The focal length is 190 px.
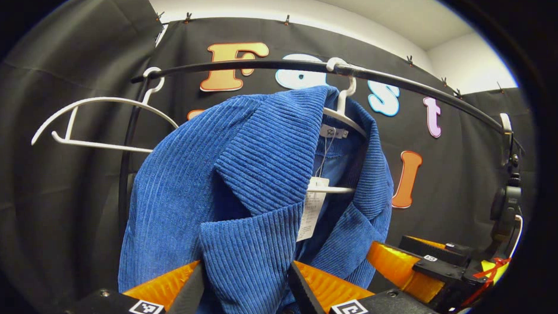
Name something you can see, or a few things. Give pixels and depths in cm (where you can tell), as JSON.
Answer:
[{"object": "jacket", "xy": [252, 204], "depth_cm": 12.2}, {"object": "black rail", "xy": [407, 82]}, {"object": "white hanger", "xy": [342, 117]}]

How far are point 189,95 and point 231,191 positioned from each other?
26.91 inches

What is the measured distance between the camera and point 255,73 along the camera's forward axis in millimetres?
686

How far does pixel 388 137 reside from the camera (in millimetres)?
726

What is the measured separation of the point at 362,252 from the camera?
0.212 m

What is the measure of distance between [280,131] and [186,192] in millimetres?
82

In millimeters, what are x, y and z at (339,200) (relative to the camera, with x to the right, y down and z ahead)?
(89, 68, 258)

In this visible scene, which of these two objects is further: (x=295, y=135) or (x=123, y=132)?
(x=123, y=132)

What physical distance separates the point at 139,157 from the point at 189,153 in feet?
2.333

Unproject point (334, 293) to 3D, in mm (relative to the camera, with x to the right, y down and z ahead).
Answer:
(34, 82, 75)

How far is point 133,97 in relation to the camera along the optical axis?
0.589m

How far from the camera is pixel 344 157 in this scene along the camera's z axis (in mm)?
250

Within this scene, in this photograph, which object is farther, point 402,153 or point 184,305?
point 402,153

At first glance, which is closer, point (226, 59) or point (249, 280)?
point (249, 280)

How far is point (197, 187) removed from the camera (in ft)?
0.395

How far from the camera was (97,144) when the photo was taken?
7.29 inches

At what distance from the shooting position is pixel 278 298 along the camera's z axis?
12.4cm

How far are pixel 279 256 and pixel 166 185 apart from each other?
0.330 feet
